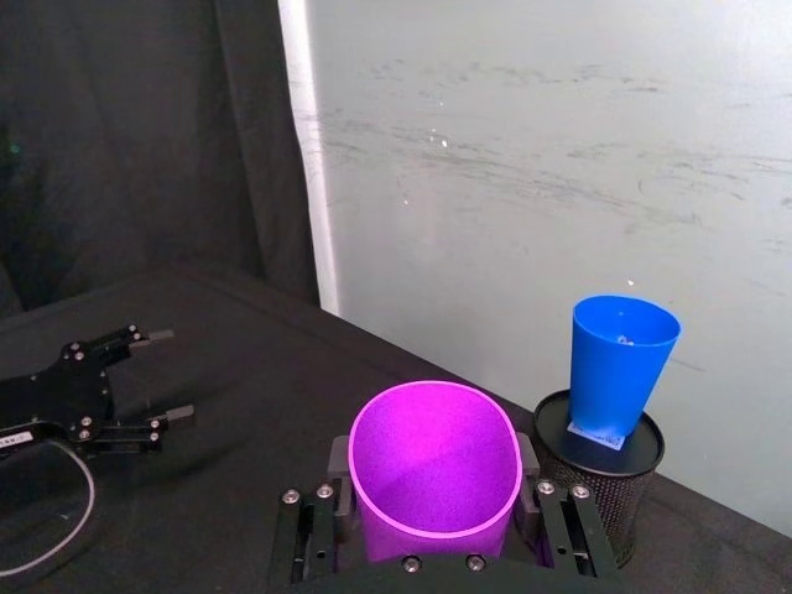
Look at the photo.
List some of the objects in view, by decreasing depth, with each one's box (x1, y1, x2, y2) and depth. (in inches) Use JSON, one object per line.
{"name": "black mesh container", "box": [533, 390, 665, 567], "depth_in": 11.6}
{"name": "blue plastic cup", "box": [570, 296, 681, 437], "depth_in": 11.0}

